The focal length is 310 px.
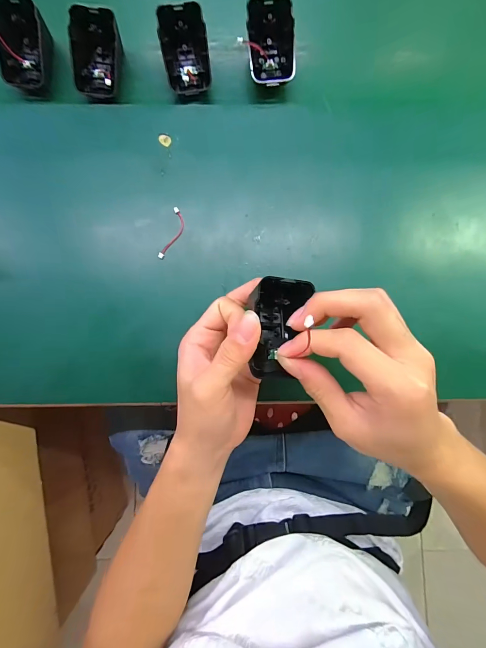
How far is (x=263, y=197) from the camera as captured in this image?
30.8 centimetres

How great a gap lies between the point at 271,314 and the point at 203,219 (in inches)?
5.38

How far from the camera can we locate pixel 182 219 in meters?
0.306

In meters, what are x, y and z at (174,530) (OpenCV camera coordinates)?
(-0.058, 0.174, 0.260)

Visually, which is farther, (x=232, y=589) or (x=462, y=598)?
(x=462, y=598)

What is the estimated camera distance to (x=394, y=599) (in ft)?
0.983

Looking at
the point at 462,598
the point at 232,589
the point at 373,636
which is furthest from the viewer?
the point at 462,598

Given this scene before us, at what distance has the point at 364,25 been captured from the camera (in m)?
0.678

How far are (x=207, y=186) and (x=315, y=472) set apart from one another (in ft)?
1.134

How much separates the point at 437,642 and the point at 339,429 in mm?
1213

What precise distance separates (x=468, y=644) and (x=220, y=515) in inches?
41.54

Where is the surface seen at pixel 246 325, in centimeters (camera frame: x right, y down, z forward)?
(0.2, 0.1, 19.4)

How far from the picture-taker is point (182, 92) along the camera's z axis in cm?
31.7

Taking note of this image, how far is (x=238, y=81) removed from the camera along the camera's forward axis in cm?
32.2

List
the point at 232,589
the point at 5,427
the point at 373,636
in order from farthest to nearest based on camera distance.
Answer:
the point at 5,427 → the point at 232,589 → the point at 373,636

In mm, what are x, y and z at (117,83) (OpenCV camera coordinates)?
(-127, -245, 314)

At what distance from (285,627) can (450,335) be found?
30.8 cm

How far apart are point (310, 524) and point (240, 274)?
0.280m

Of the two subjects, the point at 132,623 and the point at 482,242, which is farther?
the point at 482,242

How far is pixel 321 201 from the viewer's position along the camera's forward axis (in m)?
0.313

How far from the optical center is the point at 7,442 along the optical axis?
1.132 feet

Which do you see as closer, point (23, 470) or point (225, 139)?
point (225, 139)

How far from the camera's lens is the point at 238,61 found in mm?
323
